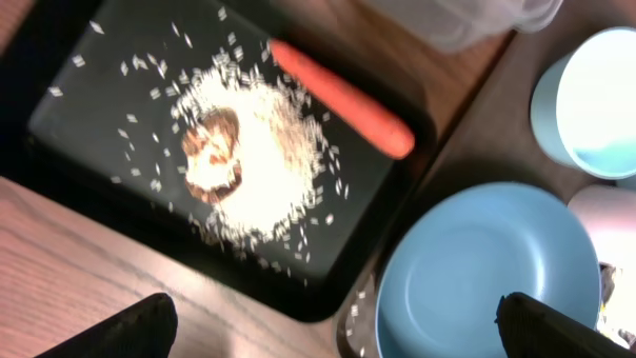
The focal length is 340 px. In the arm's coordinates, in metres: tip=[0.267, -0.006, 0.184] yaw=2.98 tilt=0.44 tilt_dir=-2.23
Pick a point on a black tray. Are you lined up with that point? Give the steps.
Black tray: pixel (57, 36)
Spot straight below the gripper: (287, 214)
Offset right in the image ≈ -0.158 m
Offset up in the image ≈ 0.128 m
Image right, in the arm's axes = (cos(yaw), sin(yaw)) = (cos(2.98), sin(2.98)) = (-0.987, 0.161)
Image up, in the arm's axes = (-sin(yaw), cos(yaw)) = (-0.161, -0.987)
Move = offset right × image right + offset up × image up = -0.158 × (-0.987, 0.161) + 0.128 × (-0.161, -0.987) = (0.135, -0.152) m
Goal = tip + move = (0.267, -0.006) + (0.135, -0.152) = (0.402, -0.158) m
Length of the move = √(0.135² + (-0.152)²) = 0.203 m
Lined up (within 0.02 m)? 0.203 ≥ 0.02, so no
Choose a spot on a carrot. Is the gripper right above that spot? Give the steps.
Carrot: pixel (375, 122)
Spot straight below the gripper: (287, 214)
Offset right in the image ≈ 0.066 m
Offset up in the image ≈ 0.074 m
Image right, in the arm's axes = (cos(yaw), sin(yaw)) = (cos(2.98), sin(2.98)) = (-0.987, 0.161)
Image up, in the arm's axes = (-sin(yaw), cos(yaw)) = (-0.161, -0.987)
Move = offset right × image right + offset up × image up = 0.066 × (-0.987, 0.161) + 0.074 × (-0.161, -0.987) = (-0.077, -0.062) m
Goal = tip + move = (0.267, -0.006) + (-0.077, -0.062) = (0.190, -0.068) m
Length of the move = √((-0.077)² + (-0.062)²) = 0.099 m
Lined up (within 0.02 m)? 0.099 ≥ 0.02, so no
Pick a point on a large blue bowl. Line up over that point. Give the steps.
Large blue bowl: pixel (497, 243)
Spot straight below the gripper: (287, 214)
Offset right in the image ≈ 0.197 m
Offset up in the image ≈ -0.033 m
Image right, in the arm's axes = (cos(yaw), sin(yaw)) = (cos(2.98), sin(2.98)) = (-0.987, 0.161)
Image up, in the arm's axes = (-sin(yaw), cos(yaw)) = (-0.161, -0.987)
Move = offset right × image right + offset up × image up = 0.197 × (-0.987, 0.161) + (-0.033) × (-0.161, -0.987) = (-0.189, 0.064) m
Goal = tip + move = (0.267, -0.006) + (-0.189, 0.064) = (0.078, 0.058) m
Length of the move = √((-0.189)² + 0.064²) = 0.200 m
Lined up to begin with (within 0.02 m)? 0.200 ≥ 0.02, so no
